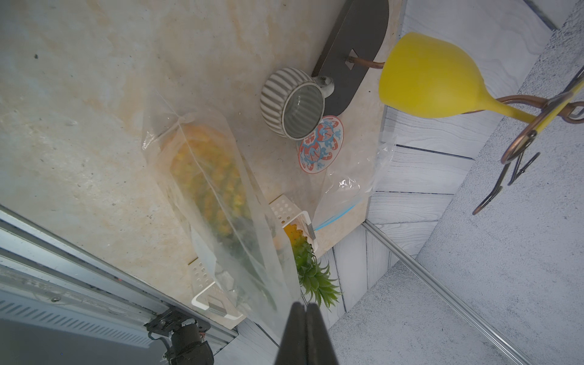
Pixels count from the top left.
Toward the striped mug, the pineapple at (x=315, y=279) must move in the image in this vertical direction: up.
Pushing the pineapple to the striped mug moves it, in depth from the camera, closer
